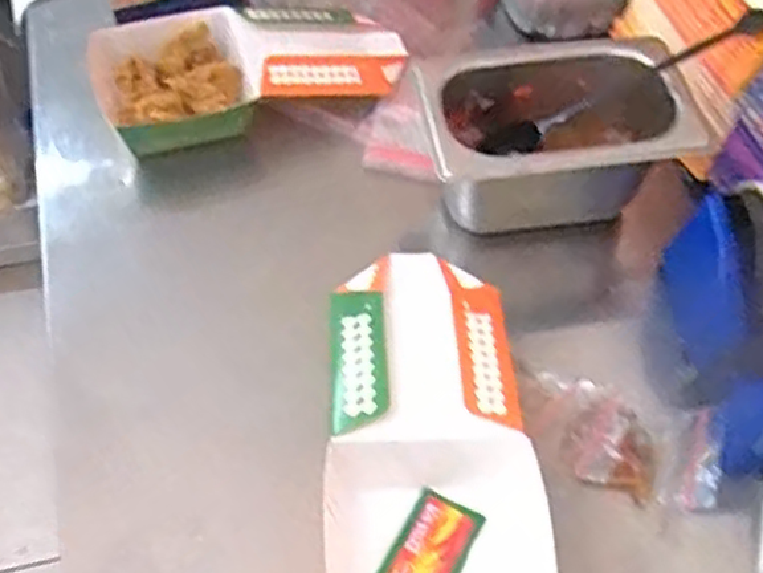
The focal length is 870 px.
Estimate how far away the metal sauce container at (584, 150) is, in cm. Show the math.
Opposite edges: (431, 154), (702, 116)
Actual size ≈ 18.8 cm
Apparent size = √((702 − 431)² + (154 − 116)²) = 274 px
Depth = focal length × actual size ÷ apparent size = 870 × 18.8 ÷ 274 = 59.7 cm
